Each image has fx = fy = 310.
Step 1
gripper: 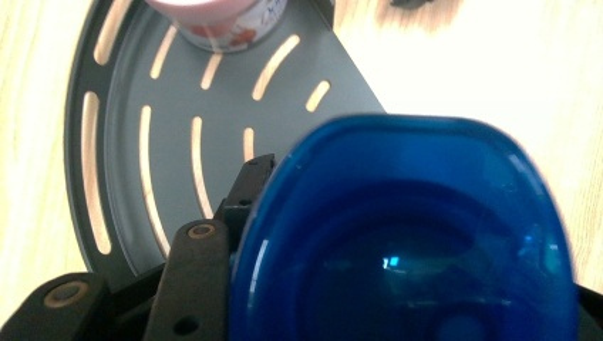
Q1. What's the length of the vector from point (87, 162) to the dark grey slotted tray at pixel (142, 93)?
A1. I'd say 0.068 metres.

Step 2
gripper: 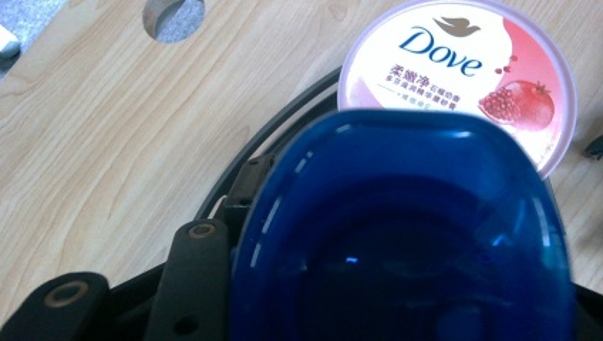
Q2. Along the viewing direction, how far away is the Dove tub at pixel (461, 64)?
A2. Close to 0.131 metres.

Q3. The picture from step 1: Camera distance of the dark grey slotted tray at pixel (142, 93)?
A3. The depth is 0.234 metres.

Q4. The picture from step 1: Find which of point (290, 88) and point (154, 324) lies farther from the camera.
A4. My answer is point (290, 88).

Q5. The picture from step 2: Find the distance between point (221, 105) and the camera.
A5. I'd say 0.217 metres.

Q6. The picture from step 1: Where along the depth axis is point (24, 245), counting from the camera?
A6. Looks like 0.240 metres.

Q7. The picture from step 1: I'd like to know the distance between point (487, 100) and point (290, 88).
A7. Approximately 0.142 metres.

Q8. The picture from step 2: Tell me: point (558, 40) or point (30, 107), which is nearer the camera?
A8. Closer: point (558, 40)

